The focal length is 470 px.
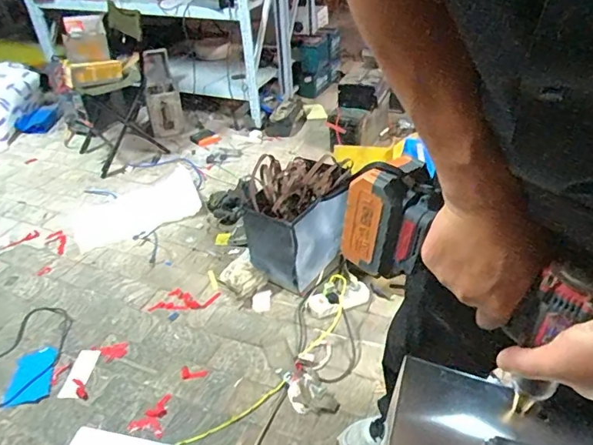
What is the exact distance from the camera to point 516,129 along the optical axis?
1.141ft

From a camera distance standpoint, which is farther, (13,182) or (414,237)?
(13,182)

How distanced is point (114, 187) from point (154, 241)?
0.566 meters

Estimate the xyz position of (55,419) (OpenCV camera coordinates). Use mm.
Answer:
(-634, 519, 1231)

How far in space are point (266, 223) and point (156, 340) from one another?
1.593 ft

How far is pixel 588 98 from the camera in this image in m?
0.328

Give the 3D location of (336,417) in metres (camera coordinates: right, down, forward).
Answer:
(0.100, 0.488, 1.168)

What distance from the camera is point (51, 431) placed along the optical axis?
1206 millimetres

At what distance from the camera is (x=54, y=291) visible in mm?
1640

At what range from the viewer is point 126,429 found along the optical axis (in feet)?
3.924

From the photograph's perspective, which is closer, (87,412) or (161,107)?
(87,412)

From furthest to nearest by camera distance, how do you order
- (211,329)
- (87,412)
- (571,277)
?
(211,329), (87,412), (571,277)

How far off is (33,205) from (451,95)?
225.0cm

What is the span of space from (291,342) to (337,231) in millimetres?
425

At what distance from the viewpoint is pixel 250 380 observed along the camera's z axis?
127.1 cm

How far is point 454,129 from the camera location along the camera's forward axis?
350 mm

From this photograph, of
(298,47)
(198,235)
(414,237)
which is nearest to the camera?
(414,237)

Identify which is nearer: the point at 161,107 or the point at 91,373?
the point at 91,373

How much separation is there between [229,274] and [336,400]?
0.553m

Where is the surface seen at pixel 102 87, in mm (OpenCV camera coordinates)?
(-912, -635, 2197)

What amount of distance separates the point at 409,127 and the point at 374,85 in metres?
0.323

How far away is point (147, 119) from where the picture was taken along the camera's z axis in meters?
2.456

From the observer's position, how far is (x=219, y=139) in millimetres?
2483
